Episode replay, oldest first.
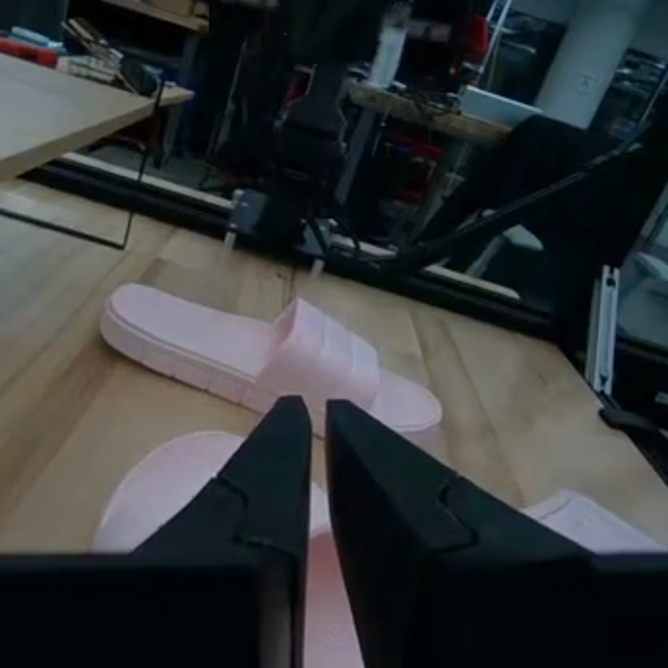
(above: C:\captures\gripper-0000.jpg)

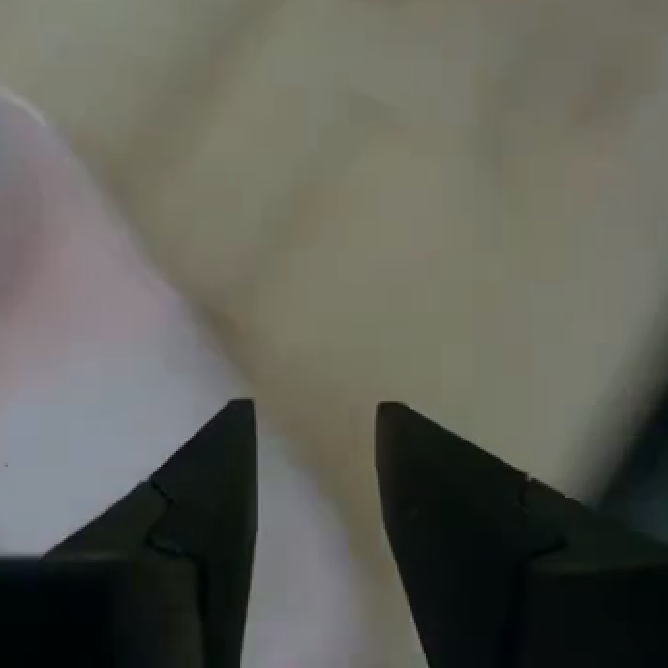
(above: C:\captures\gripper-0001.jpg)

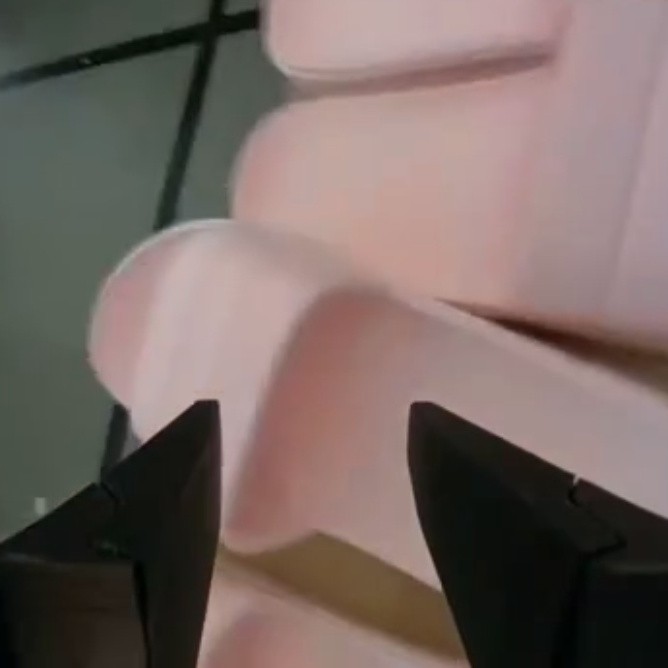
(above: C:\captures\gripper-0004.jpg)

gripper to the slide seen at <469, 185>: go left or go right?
right
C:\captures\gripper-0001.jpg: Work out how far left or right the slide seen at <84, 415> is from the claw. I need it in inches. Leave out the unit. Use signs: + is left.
3.1
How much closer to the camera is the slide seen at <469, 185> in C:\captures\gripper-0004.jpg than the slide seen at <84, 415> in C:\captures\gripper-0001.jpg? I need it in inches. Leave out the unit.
1.9
